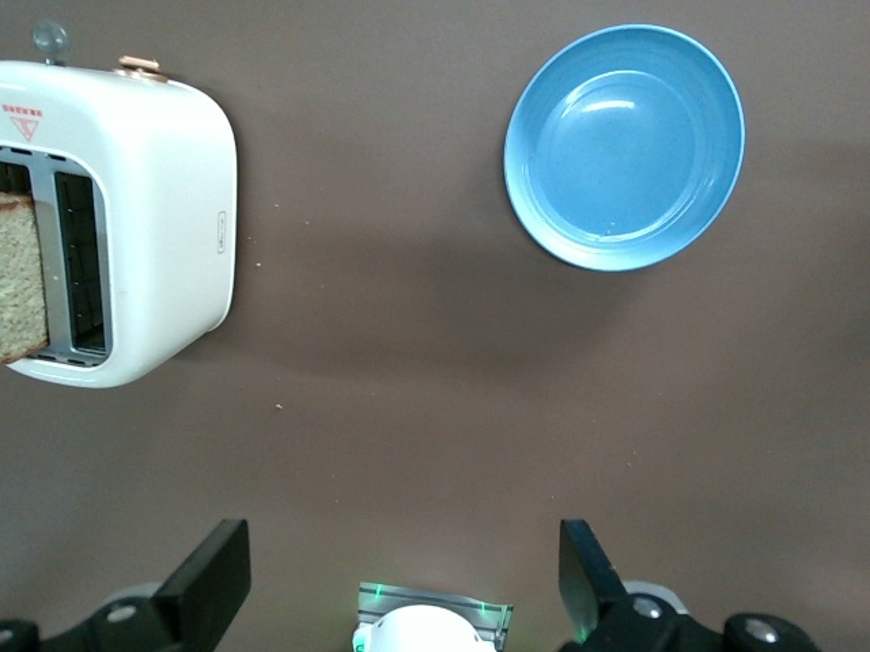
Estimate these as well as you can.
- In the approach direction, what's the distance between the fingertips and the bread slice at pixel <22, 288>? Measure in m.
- About 0.196 m, forward only.
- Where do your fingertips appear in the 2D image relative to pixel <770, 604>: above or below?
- In the 2D image, the fingertips are above pixel <770, 604>.
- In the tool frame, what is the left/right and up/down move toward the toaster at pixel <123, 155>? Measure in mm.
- The sideways and vertical offset from the gripper's axis to the toaster at pixel <123, 155> is 192 mm to the left and 159 mm up.
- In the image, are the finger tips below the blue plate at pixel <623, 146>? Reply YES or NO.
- YES.
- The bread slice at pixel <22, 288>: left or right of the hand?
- My answer: left.
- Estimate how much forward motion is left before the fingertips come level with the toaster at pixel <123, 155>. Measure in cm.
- Looks like 18.3 cm.
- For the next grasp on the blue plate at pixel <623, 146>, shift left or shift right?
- It's right for the blue plate at pixel <623, 146>.
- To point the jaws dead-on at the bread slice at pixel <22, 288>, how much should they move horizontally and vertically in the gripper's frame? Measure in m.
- The gripper should go 0.273 m to the left and 0.074 m up.
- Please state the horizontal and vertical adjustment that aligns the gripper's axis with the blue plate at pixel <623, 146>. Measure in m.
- In the gripper frame, pointing the fingers straight at the blue plate at pixel <623, 146> calls for a shift of 0.170 m to the right and 0.198 m up.
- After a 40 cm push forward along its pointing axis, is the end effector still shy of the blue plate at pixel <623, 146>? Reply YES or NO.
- NO.
